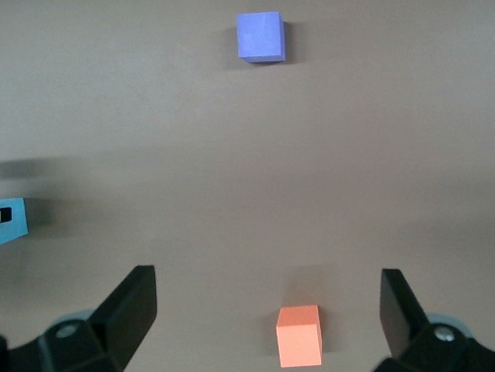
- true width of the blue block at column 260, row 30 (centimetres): 6
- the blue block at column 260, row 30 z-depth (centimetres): 53
